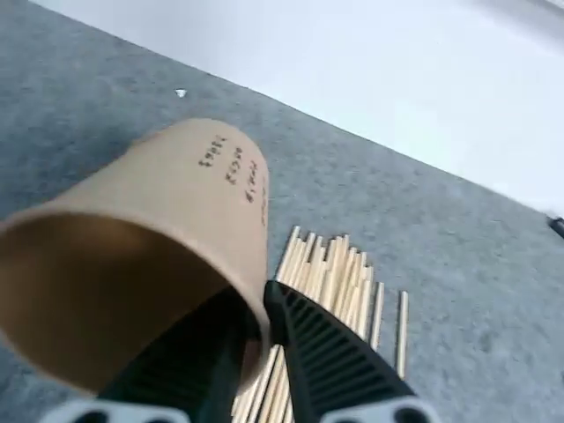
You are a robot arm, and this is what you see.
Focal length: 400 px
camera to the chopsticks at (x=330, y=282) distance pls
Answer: 41 centimeters
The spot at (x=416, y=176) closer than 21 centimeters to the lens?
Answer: No
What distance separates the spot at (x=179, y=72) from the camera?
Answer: 47 centimeters
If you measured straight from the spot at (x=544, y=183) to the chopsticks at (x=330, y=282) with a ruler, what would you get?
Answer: 32 centimeters
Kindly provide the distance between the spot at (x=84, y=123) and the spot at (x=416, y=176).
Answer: 39 centimeters
